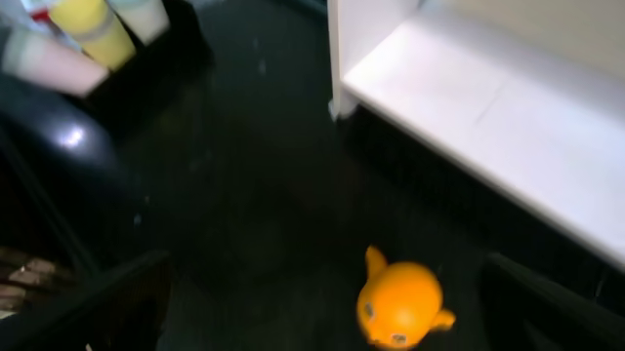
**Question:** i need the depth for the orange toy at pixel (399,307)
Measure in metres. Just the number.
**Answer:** 0.280

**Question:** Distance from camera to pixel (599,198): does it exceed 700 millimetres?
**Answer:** nope

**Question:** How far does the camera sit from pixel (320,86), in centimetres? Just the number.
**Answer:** 53.6

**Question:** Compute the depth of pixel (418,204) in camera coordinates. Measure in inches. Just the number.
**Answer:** 16.4

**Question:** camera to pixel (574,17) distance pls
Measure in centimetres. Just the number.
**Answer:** 33.7

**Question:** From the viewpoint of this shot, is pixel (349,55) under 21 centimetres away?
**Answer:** nope

